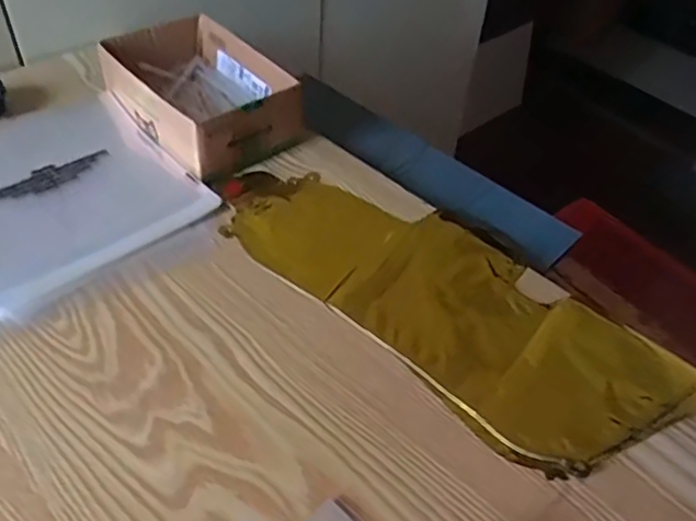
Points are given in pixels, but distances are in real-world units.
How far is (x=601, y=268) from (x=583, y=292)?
2.17 inches

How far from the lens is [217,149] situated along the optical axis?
0.604 m

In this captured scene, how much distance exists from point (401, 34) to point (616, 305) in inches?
38.68

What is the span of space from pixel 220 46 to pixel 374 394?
0.447 m

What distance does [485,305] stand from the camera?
0.539 m

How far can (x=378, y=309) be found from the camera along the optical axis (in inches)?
20.91

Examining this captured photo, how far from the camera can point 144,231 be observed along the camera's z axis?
0.582 metres

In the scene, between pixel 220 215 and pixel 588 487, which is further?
pixel 220 215

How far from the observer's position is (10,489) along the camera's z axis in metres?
0.411

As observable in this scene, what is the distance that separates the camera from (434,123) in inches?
78.74

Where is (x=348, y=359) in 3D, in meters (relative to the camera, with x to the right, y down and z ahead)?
(0.000, 0.076, 0.496)

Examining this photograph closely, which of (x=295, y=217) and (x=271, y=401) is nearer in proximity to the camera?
(x=271, y=401)

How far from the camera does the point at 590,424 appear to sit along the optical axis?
18.54 inches

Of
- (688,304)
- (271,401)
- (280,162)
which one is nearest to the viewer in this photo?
(271,401)

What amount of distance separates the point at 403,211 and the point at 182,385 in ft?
0.868

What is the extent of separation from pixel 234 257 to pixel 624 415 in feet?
1.103

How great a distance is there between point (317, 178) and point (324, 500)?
0.334 metres

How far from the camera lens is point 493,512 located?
418 millimetres

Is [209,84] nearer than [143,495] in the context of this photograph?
No

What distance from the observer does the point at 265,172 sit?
0.655m

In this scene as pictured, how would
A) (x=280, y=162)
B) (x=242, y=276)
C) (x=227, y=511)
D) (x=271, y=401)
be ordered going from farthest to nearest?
(x=280, y=162) → (x=242, y=276) → (x=271, y=401) → (x=227, y=511)

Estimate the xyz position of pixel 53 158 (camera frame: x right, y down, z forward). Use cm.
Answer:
(-28.3, -9.8, 63.0)

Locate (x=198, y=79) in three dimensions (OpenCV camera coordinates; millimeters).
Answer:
(-166, -203, 728)
